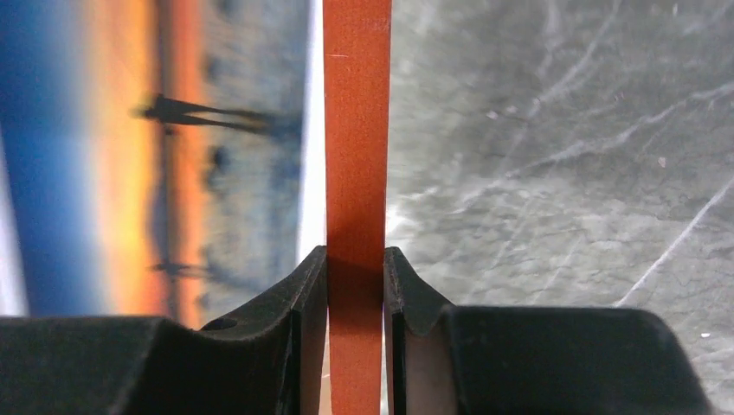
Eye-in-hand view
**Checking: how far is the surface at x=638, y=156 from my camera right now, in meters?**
0.203

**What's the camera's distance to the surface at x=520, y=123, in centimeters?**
21.1

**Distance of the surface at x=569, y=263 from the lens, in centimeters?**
22.4

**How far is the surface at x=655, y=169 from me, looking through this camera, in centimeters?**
20.3

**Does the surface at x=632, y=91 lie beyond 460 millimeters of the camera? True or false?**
false

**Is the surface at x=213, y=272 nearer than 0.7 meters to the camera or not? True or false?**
true

